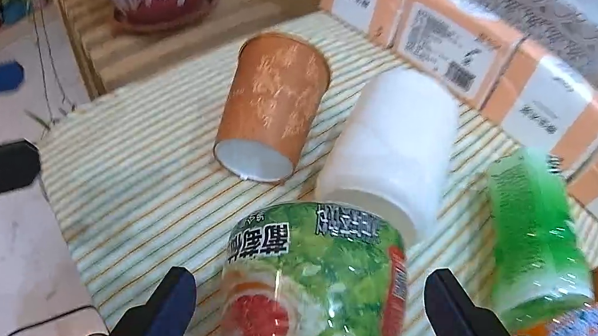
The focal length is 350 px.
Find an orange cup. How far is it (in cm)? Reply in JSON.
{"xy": [273, 107], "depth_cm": 20.7}
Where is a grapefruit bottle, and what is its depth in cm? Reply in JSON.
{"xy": [307, 324], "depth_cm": 10.6}
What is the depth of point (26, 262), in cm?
84.6
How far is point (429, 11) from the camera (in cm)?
29.5
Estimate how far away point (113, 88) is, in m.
0.33
